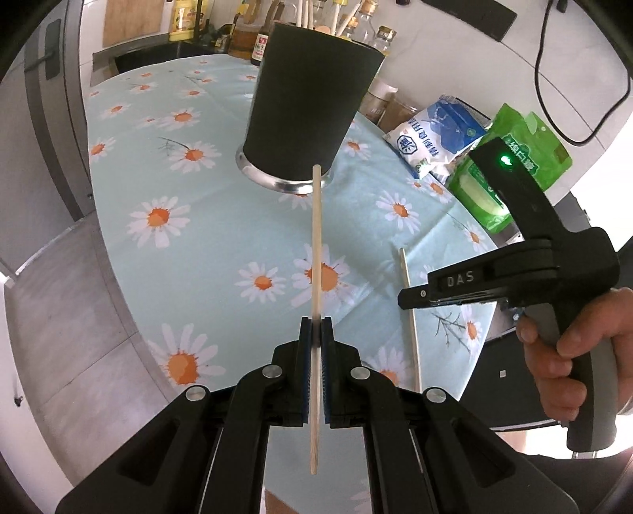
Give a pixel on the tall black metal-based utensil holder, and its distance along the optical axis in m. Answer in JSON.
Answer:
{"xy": [309, 99], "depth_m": 0.168}

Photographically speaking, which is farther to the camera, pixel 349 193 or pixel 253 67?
pixel 253 67

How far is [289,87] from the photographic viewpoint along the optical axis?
0.16 metres

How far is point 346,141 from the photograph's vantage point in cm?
34.9

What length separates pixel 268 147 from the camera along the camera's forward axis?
0.21 meters

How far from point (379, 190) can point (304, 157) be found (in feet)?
0.42

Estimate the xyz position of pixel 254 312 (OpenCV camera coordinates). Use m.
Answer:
(-0.048, 0.036, 0.177)

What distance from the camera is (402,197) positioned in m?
0.32

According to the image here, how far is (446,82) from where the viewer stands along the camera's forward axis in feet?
1.04

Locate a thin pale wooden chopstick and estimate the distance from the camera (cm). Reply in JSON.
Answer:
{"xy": [315, 253], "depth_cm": 13.4}

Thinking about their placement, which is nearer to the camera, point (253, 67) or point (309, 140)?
point (309, 140)

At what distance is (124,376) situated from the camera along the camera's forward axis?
71.5cm

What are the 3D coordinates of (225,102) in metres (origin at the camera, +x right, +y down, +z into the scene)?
(-0.153, -0.266, 0.318)

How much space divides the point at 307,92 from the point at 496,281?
0.623 feet

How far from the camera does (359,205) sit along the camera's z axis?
27.6 centimetres

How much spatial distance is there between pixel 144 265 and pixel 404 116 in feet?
1.47

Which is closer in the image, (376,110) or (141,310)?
(141,310)

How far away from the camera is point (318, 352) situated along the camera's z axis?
0.12 metres

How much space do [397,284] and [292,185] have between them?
0.15 m
